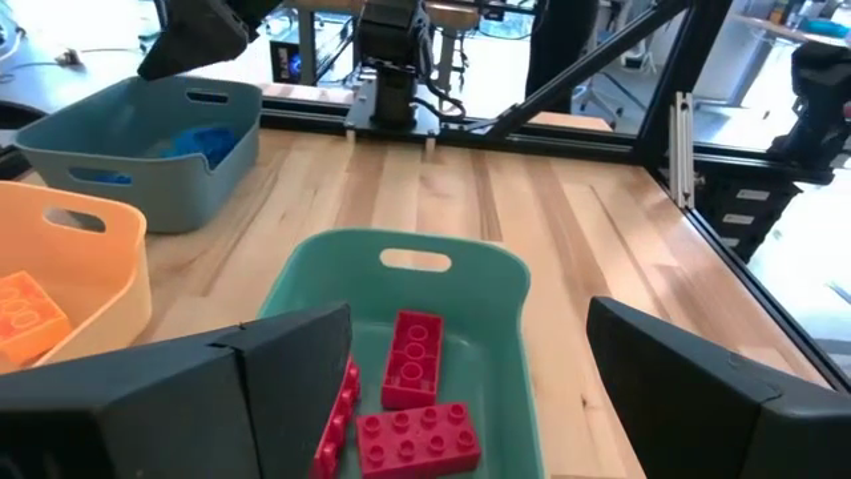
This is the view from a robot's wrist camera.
1. If this photo were printed on thin paper and viewed from the printed side, on which side would the orange bin at pixel <84, 264> be: right or left?
[A] right
[B] left
[B] left
2. Pushing it toward the image centre, which direction does the orange bin at pixel <84, 264> go: right or left?
[A] right
[B] left
[A] right
